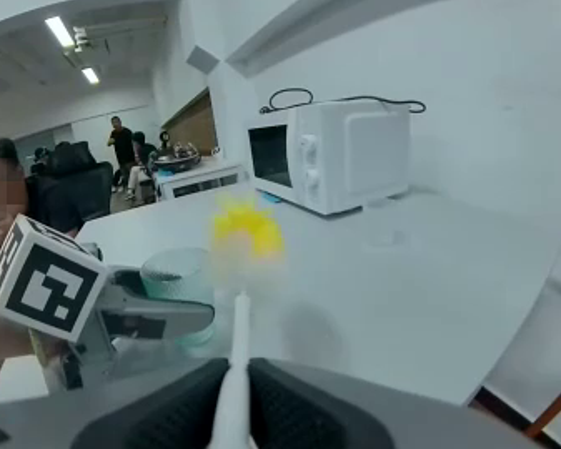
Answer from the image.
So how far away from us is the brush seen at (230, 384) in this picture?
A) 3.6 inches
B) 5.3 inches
A) 3.6 inches
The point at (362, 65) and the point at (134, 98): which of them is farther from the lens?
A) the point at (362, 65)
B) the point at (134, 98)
B) the point at (134, 98)
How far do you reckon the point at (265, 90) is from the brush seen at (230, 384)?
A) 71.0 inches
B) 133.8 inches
A) 71.0 inches
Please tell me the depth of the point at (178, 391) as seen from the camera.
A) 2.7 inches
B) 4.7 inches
A) 2.7 inches
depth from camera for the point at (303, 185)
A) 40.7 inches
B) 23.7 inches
B) 23.7 inches
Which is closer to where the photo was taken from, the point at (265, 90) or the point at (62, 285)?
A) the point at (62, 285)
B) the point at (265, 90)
A) the point at (62, 285)
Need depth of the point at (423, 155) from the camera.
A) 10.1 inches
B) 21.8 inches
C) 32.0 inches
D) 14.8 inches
C) 32.0 inches
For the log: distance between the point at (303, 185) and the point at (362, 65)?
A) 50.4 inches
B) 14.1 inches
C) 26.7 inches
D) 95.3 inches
C) 26.7 inches
